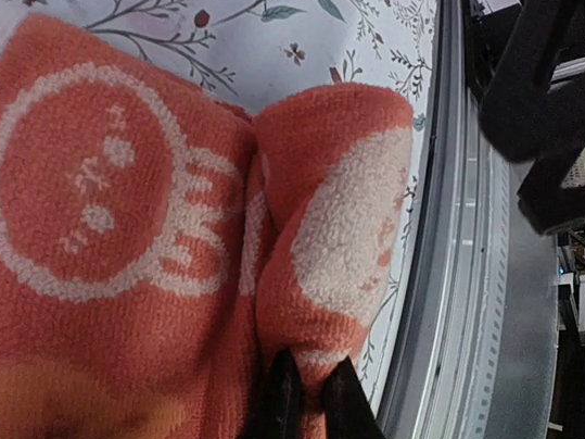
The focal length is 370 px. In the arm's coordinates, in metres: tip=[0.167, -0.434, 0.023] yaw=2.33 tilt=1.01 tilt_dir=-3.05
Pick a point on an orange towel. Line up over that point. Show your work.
Orange towel: at (165, 238)
Where the gripper would land: (262, 354)
Error right in the image ≈ -0.041 m
Error up in the image ≈ 0.032 m
Image right, in the arm's axes = (cos(yaw), sin(yaw)) = (cos(2.33), sin(2.33)) = (-0.688, 0.725)
Image up, in the arm's axes = (-sin(yaw), cos(yaw)) = (-0.725, -0.688)
Move = error right · image right + error up · image up = -0.041 · (-0.688, 0.725) + 0.032 · (-0.725, -0.688) = (0.005, -0.052) m
Target = tip + move = (0.167, -0.434) + (0.005, -0.052) = (0.172, -0.486) m
Length of the move = √(0.005² + (-0.052)²) = 0.052 m
Lined up to begin with (within 0.02 m)? 0.052 ≥ 0.02, so no
